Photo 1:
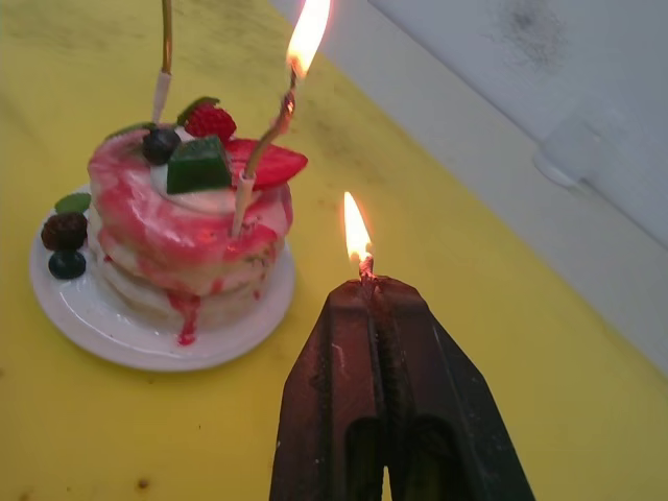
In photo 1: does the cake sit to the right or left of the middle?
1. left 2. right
1. left
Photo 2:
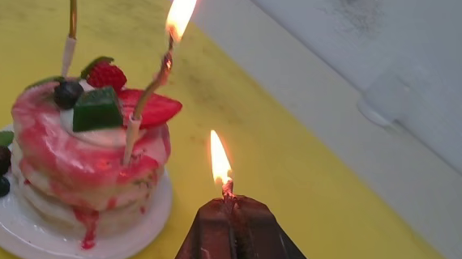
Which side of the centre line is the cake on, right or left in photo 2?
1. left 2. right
1. left
